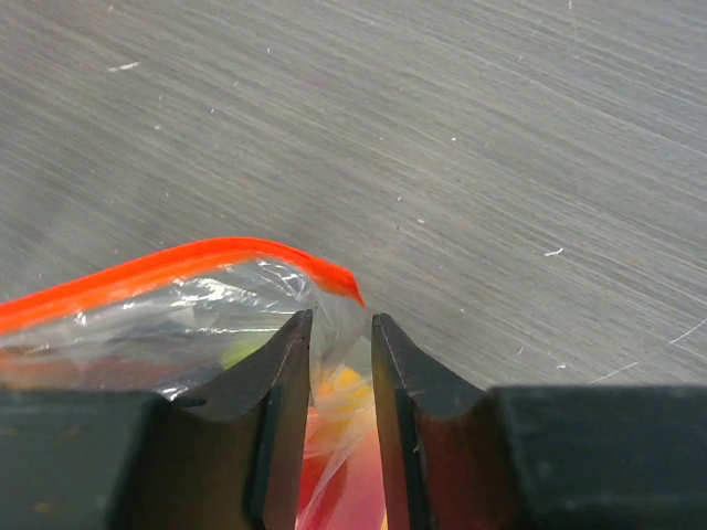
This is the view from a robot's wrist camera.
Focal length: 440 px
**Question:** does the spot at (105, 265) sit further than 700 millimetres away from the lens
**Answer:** No.

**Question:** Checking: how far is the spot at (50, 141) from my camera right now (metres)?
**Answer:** Roughly 0.321 metres.

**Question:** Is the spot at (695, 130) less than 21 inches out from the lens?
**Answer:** Yes.

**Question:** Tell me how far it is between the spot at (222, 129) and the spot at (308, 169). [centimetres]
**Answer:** Roughly 7.2 centimetres.

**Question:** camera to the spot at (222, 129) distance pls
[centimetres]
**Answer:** Roughly 31.3 centimetres.

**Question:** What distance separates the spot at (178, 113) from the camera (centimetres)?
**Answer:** Roughly 31.9 centimetres.

